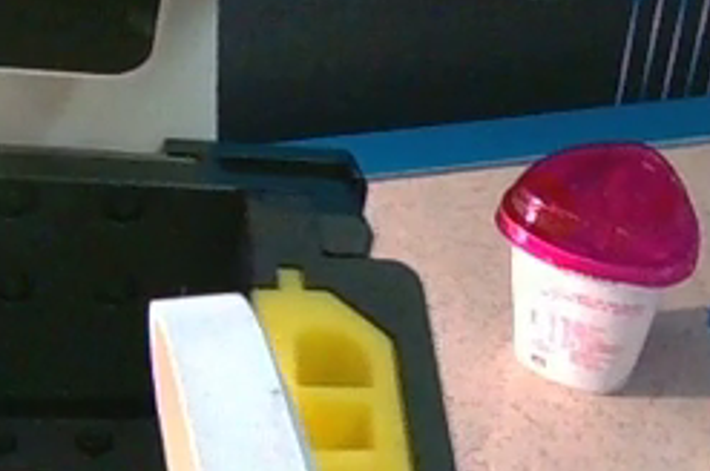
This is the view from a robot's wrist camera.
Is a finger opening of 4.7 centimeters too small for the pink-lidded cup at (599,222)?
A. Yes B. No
A

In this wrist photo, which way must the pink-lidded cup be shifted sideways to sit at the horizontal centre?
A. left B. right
A

